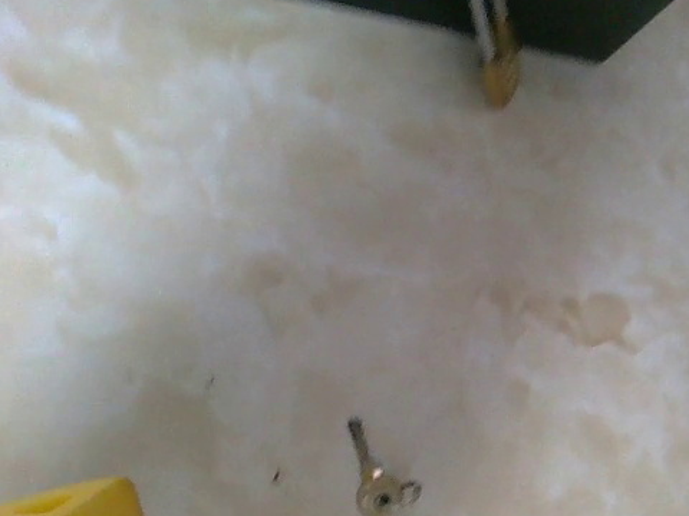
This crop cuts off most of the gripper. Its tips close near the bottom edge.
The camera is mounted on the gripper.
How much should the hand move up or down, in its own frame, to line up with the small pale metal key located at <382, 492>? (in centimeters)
down by 7.0
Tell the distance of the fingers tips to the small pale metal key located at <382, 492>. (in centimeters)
10.3
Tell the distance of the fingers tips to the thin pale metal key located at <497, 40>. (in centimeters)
21.2
